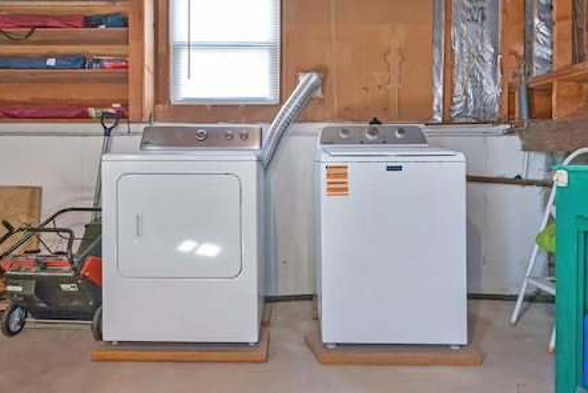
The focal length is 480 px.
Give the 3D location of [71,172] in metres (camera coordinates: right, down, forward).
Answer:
(-1.50, -0.16, 3.20)

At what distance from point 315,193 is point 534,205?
1.66m

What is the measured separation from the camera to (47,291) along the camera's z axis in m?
2.49

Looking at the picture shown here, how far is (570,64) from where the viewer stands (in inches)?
110

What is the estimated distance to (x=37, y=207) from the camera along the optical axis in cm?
321

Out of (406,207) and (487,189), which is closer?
(406,207)

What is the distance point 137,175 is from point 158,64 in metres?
1.34

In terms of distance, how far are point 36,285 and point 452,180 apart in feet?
6.99

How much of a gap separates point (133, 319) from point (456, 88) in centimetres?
253

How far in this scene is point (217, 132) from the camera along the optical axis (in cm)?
285

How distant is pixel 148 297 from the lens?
2277 millimetres

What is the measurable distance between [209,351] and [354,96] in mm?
1909

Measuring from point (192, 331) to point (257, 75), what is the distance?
180 centimetres

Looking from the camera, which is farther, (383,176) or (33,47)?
(33,47)

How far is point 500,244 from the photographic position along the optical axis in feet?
10.9

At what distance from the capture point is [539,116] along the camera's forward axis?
10.2ft

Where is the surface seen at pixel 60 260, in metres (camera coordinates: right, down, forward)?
(-1.23, 0.33, 2.53)

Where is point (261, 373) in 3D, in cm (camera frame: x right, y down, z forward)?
(-14, 77, 214)

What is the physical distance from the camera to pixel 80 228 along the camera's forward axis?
326 cm

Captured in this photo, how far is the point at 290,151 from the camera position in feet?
10.6
